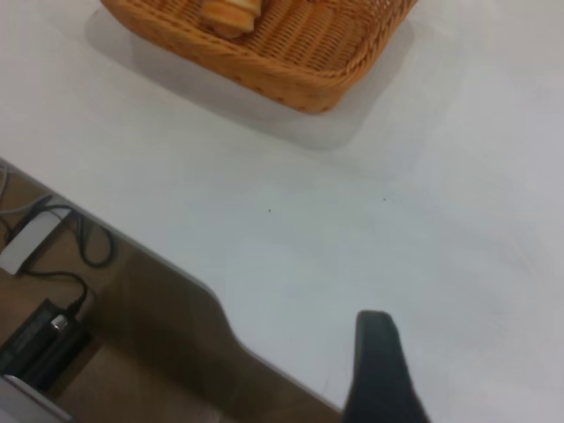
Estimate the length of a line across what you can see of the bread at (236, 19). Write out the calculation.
Physical size ≈ 4.9 cm
Edges: (203, 19), (255, 19)
Size in the image = 255 - 203 = 52 px
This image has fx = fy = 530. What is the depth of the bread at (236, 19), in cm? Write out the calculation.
Depth = focal length * physical size / size in the image = 530 * 4.9 / 52 = 49.9 cm
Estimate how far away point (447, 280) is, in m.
0.442
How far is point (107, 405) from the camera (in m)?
1.129
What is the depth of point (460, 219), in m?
0.465
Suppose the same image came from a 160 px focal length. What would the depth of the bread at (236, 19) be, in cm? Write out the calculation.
Depth = focal length * physical size / size in the image = 160 * 4.9 / 52 = 15.1 cm
